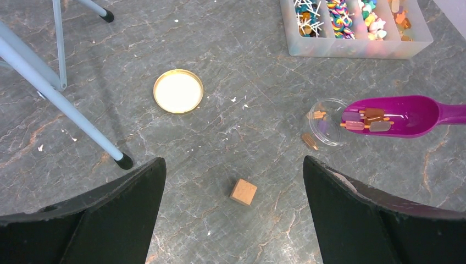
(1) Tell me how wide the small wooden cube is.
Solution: About 3.1 cm across.
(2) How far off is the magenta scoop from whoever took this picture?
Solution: Its depth is about 31.9 cm.
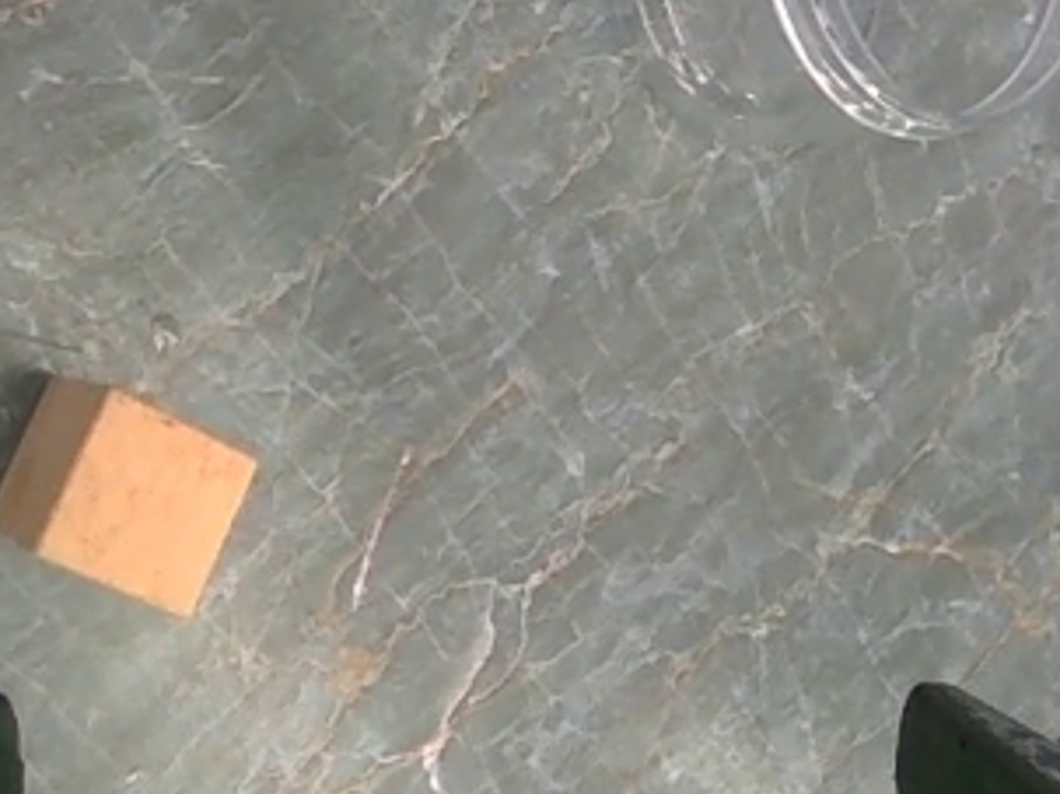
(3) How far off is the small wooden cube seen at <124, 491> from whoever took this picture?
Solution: Its depth is about 24.3 cm.
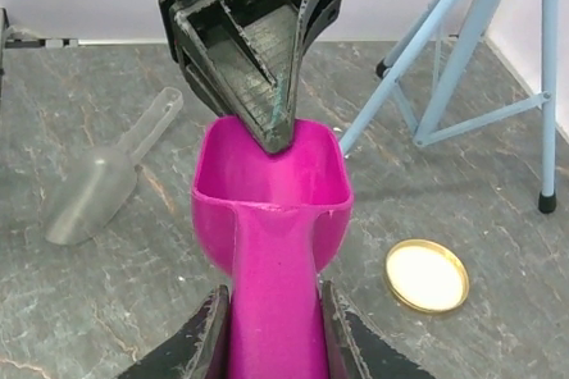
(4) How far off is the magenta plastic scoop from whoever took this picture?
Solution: Its depth is about 14.6 cm.
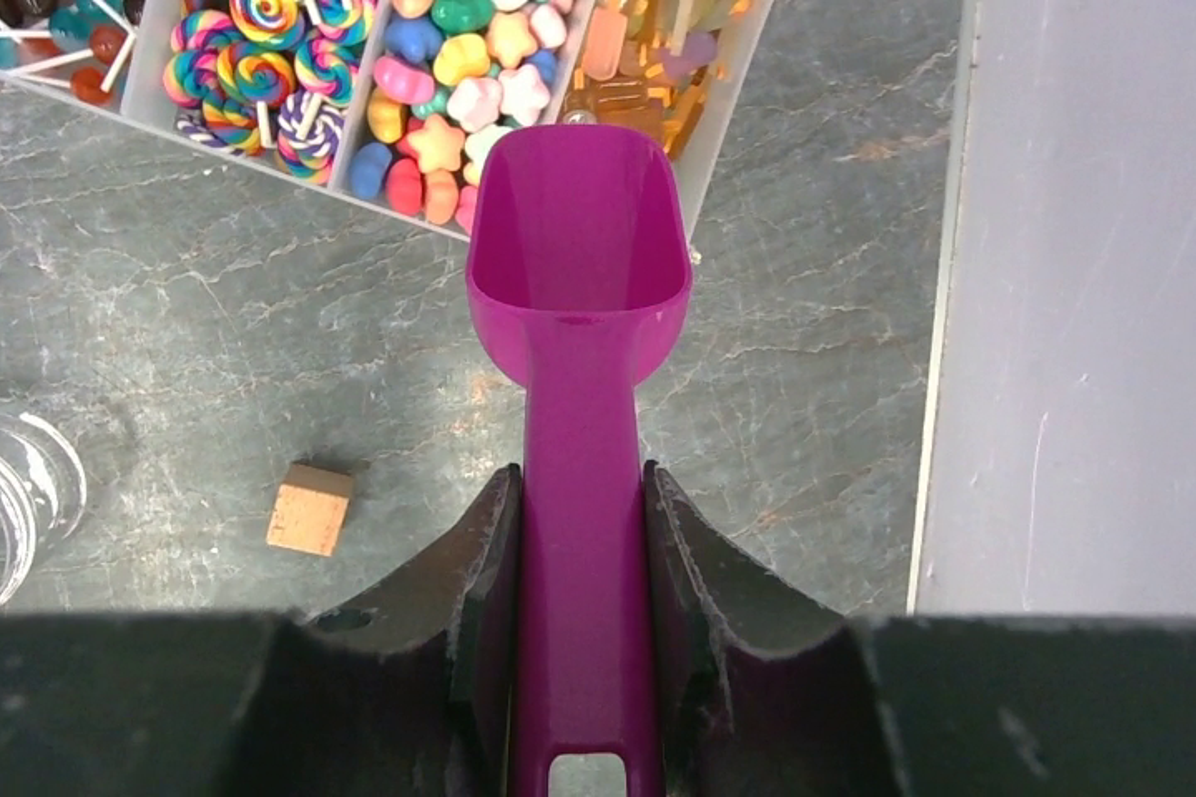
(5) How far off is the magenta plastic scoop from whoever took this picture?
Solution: Its depth is about 16.4 cm.
